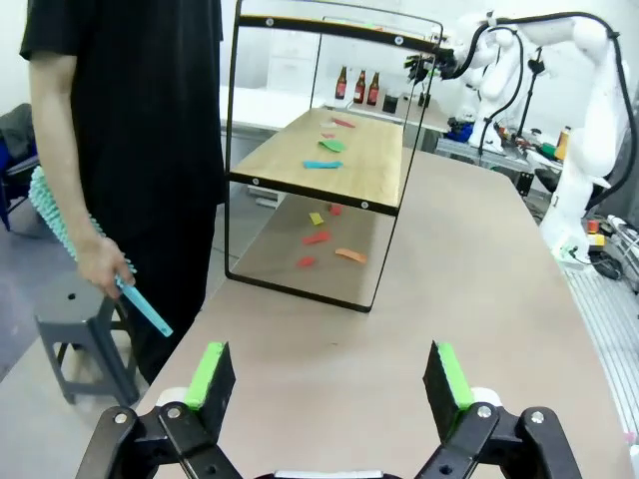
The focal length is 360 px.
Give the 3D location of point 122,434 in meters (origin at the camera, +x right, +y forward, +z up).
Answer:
(-0.055, 0.079, -0.052)

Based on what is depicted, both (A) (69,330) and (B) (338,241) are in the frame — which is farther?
(A) (69,330)

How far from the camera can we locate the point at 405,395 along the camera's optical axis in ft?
1.228

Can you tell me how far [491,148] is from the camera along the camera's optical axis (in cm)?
189.7

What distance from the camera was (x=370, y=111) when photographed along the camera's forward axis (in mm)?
2008

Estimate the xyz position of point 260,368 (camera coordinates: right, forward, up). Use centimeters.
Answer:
(-7.1, 38.0, -13.5)

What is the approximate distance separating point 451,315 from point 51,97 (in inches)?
25.84

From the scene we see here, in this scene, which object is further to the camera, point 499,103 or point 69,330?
point 499,103

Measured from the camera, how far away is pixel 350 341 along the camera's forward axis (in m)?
0.432

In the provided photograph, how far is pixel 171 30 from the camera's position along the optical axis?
461 millimetres

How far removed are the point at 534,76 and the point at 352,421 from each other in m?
2.594

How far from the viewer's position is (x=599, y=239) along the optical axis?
0.985 metres

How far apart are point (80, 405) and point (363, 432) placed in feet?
4.197

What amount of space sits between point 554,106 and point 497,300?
137.72 inches

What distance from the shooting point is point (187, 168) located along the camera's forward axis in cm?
61.2

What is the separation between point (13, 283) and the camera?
1411mm

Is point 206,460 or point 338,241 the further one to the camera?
point 338,241

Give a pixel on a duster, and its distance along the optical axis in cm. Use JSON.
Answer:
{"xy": [55, 216], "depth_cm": 46.5}
